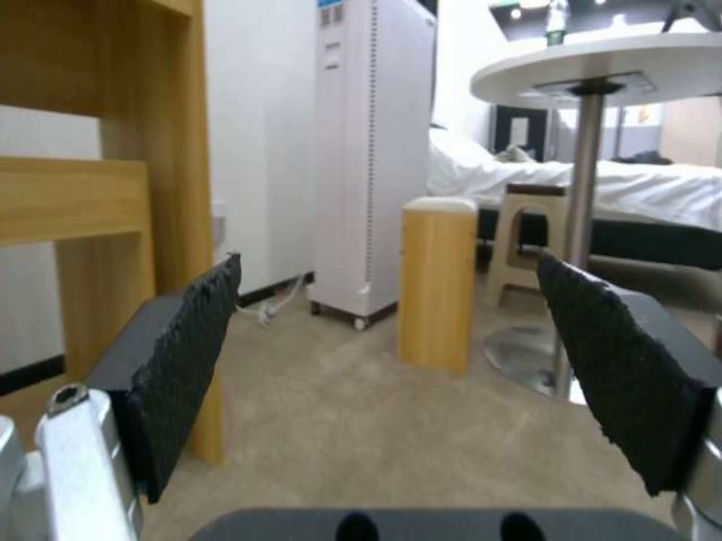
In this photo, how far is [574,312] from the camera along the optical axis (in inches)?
4.19

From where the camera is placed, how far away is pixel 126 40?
76.2 centimetres

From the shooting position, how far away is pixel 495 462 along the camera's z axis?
833 millimetres

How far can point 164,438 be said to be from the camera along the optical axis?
0.075 m

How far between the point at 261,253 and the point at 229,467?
1071 mm

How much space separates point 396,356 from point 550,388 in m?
0.495

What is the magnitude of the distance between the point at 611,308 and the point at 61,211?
0.698m

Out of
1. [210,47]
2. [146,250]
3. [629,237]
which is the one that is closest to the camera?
[146,250]

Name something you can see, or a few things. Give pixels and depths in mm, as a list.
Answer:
- white cabinet (374, 151): 1399 mm

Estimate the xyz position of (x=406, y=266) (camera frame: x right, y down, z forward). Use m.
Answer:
(0.148, -0.002, 1.228)

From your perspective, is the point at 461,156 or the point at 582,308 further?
the point at 461,156

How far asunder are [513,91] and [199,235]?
3.552ft

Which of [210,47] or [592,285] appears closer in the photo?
[592,285]

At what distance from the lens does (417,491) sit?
0.755 metres

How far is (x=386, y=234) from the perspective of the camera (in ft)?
5.034

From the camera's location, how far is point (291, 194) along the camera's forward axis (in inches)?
75.46

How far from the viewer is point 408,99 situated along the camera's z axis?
155.0 cm

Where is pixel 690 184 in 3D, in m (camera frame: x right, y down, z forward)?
(1.667, -0.313, 1.839)
